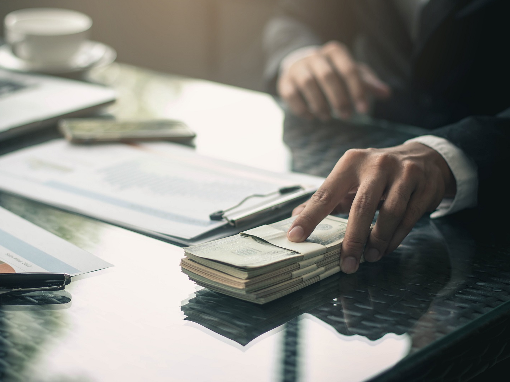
From the camera's point of view, how much farther is the printed document at pixel (132, 182) than the money bundle on table at pixel (266, 260)? Tell me briefly.
Answer:
Close to 21.0cm.
How far is the hundred dollar bill at pixel (268, 247) from me, looking through this camera? Answer in a sentence.
Answer:
It's 63.8cm away.
I want to know how far the black ballpoint pen is from the camera. Tell me briefly.
Answer:
62.5cm or so.
Pick the nearer of the spot at pixel (410, 307) and the spot at pixel (138, 139). Tell me briefly.
Answer:
the spot at pixel (410, 307)
What depth does the camera see the spot at pixel (466, 261) at? Tell me briefly.
Answer:
67.4cm or so.
What's the depth of the spot at pixel (139, 302) in this frame? Tell me briefly.
Answer:
Roughly 62.0cm from the viewpoint.
